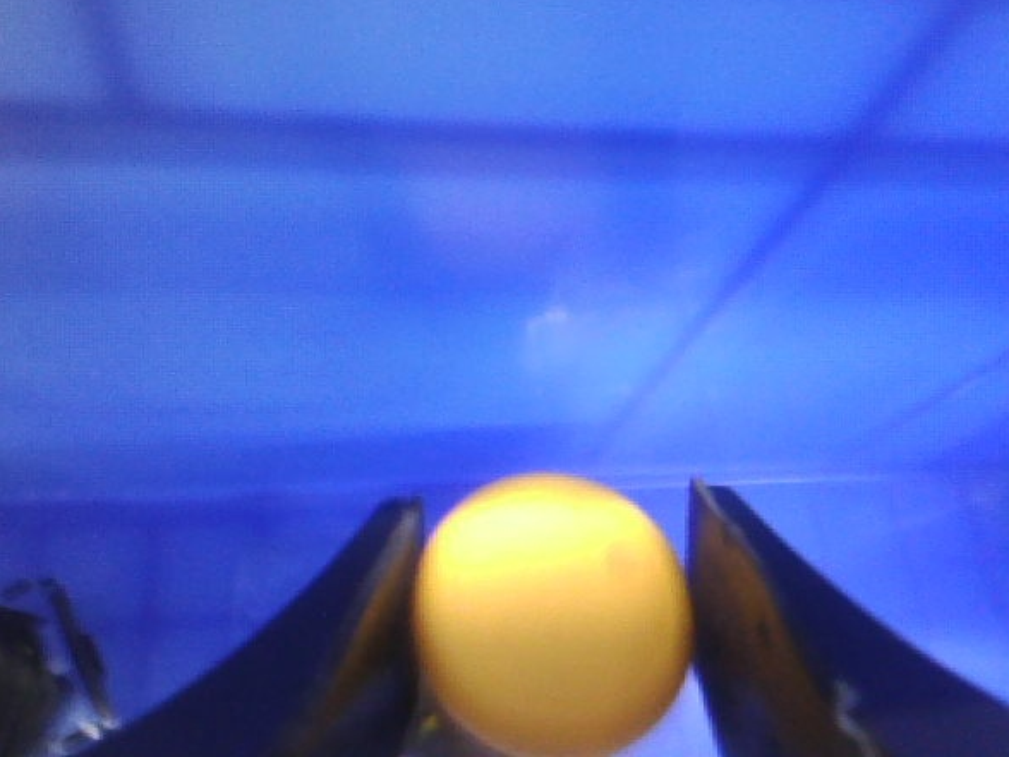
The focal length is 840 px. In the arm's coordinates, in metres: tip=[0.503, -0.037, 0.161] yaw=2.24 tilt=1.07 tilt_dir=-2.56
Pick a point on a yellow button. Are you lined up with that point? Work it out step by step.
Yellow button: pixel (549, 611)
Where the gripper would land if lowered straight down: (557, 556)
Error right in the image ≈ -0.002 m
Error up in the image ≈ -0.011 m
Image right, in the arm's axes = (cos(yaw), sin(yaw)) = (cos(2.24), sin(2.24)) = (-0.620, 0.784)
Image up, in the arm's axes = (-sin(yaw), cos(yaw)) = (-0.784, -0.620)
Move = error right × image right + error up × image up = -0.002 × (-0.620, 0.784) + (-0.011) × (-0.784, -0.620) = (0.010, 0.005) m
New position = tip + move = (0.503, -0.037) + (0.010, 0.005) = (0.513, -0.032) m
Distance to move = √(0.010² + 0.005²) = 0.011 m
Lined up (within 0.02 m)? 0.011 < 0.02, so yes
